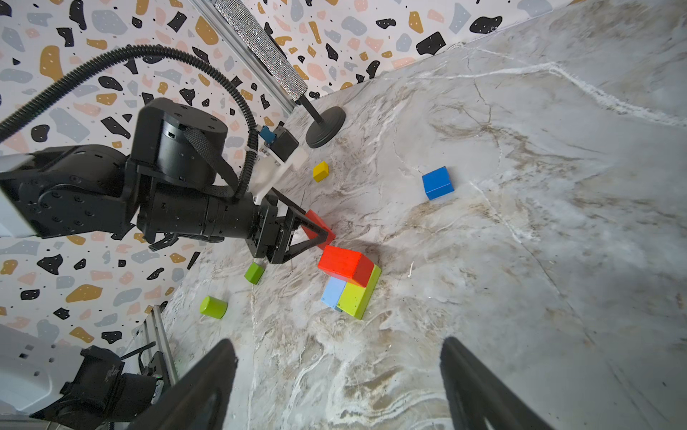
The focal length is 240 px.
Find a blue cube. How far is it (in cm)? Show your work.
Pixel: (437, 183)
Endpoints: (432, 171), (442, 196)
Apparent size = √((442 - 432)² + (196 - 171)²) = 27 px
Physical size ≈ 3.2 cm
Distance from the camera = focal length · physical size / apparent size = 240 · 3.2 / 27 = 28.4 cm
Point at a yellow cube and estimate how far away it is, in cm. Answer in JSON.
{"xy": [320, 171], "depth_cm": 47.4}
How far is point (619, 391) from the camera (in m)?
0.146
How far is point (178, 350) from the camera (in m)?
0.487
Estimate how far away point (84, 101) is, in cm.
56.6
